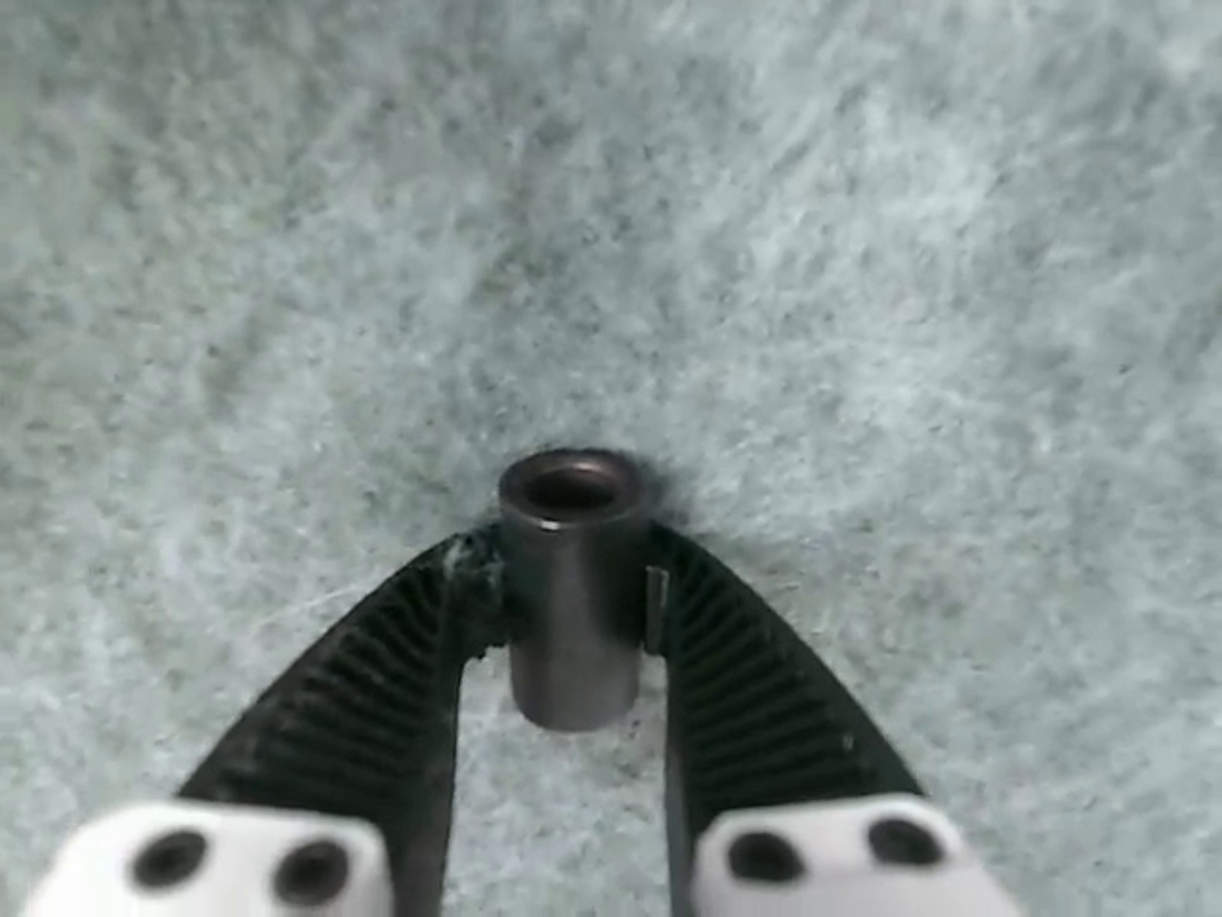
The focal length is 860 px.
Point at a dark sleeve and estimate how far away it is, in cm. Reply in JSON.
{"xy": [569, 574], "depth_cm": 10.3}
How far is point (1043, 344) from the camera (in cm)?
10.5
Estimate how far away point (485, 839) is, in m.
0.14
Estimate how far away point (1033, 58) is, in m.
0.09
